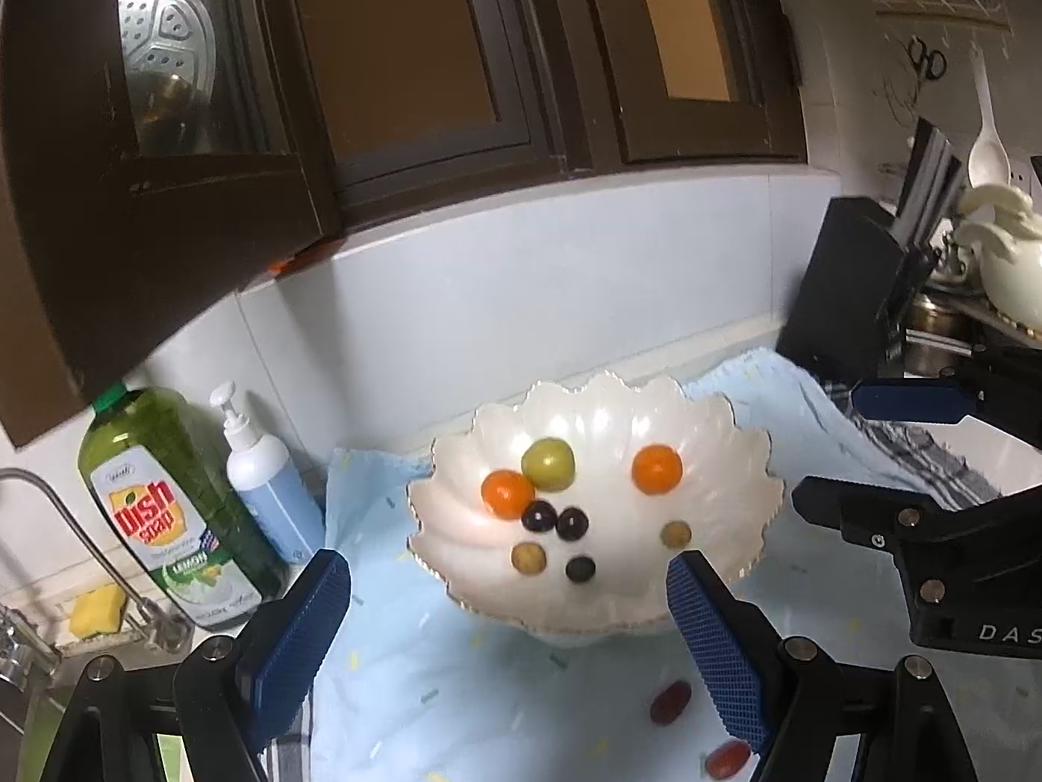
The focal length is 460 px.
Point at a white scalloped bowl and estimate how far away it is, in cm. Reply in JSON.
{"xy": [731, 462], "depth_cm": 34.2}
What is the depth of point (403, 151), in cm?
43.9
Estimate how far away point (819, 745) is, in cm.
4.5
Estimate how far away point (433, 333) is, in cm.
40.3
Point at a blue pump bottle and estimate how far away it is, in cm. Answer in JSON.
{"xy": [268, 477], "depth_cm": 33.6}
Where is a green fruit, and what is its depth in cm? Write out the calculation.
Pixel: (548, 464)
Edge pixels: (521, 464), (575, 464)
Span in pixels = 575 - 521 = 54 px
Actual span ~ 4.7 cm
Distance from the camera = focal length * actual span / span in pixels = 460 * 4.7 / 54 = 40.0 cm
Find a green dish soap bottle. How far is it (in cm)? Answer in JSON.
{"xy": [163, 507], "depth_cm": 27.0}
